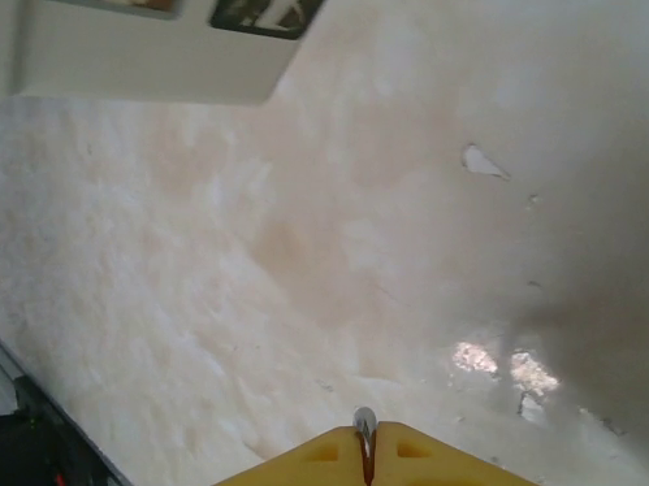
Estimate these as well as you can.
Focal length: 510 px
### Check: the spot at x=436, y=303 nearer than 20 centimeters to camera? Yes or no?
Yes

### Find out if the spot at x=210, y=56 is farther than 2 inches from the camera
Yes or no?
Yes

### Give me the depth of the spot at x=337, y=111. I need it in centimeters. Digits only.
14

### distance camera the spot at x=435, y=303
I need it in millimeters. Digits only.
121

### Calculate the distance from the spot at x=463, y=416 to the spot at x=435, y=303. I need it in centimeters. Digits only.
3

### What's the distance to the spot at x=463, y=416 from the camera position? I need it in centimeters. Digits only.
12

